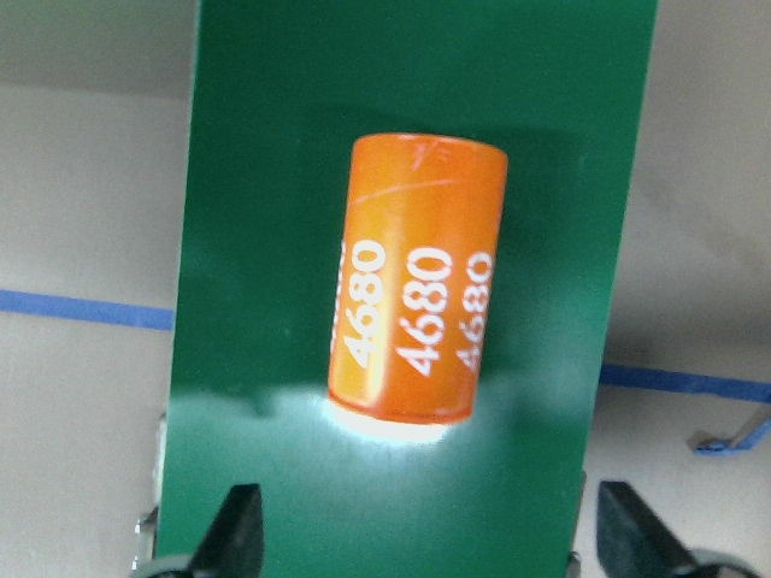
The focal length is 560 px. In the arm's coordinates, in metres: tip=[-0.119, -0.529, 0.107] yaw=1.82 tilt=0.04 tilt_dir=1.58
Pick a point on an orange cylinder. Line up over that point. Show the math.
Orange cylinder: pixel (424, 192)
Spot straight below the gripper: (419, 441)
Offset right in the picture ~ -0.001 m
Offset up in the picture ~ 0.085 m
Picture right, in the arm's axes = (cos(yaw), sin(yaw)) = (cos(1.82), sin(1.82)) = (-0.247, 0.969)
Picture up, in the arm's axes = (-sin(yaw), cos(yaw)) = (-0.969, -0.247)
Move = offset right * picture right + offset up * picture up = -0.001 * (-0.247, 0.969) + 0.085 * (-0.969, -0.247) = (-0.082, -0.022) m
New position = tip + move = (-0.119, -0.529) + (-0.082, -0.022) = (-0.201, -0.551) m
Distance to move = sqrt((-0.082)**2 + (-0.022)**2) = 0.085 m
Lined up before the move (within 0.02 m)? 0.085 >= 0.02, so no
